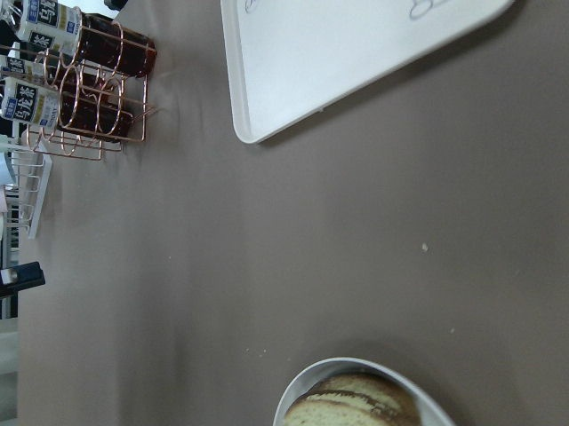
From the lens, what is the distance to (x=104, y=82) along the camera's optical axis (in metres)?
0.696

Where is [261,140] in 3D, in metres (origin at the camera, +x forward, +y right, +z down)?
(0.441, -0.026, -0.076)

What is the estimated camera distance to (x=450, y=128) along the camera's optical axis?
0.302m

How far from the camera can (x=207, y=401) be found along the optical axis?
0.497m

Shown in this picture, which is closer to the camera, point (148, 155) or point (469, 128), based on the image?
point (469, 128)

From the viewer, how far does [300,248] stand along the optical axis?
40.2cm

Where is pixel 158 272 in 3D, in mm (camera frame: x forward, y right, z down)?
(599, -185, 89)

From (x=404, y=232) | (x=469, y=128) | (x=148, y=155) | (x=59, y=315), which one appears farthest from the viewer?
(x=59, y=315)

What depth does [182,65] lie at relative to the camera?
58.1 centimetres

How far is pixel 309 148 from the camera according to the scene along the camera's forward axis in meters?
0.401

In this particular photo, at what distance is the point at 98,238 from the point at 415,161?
2.107ft

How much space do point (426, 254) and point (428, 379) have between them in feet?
0.304

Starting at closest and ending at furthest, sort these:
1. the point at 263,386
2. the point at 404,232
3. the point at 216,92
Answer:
the point at 404,232, the point at 263,386, the point at 216,92

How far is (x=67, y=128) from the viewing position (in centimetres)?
62.3

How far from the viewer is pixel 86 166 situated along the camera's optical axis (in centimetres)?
83.1

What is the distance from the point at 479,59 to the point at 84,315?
31.36 inches

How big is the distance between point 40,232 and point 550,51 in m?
1.124

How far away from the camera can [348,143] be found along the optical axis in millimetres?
368

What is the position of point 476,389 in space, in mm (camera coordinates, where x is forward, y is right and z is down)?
(280, 130, 121)

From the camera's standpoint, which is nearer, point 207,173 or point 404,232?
point 404,232

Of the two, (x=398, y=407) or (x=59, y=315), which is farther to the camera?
(x=59, y=315)

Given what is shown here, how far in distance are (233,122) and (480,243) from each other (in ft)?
1.030

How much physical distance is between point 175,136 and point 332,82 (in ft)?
0.939
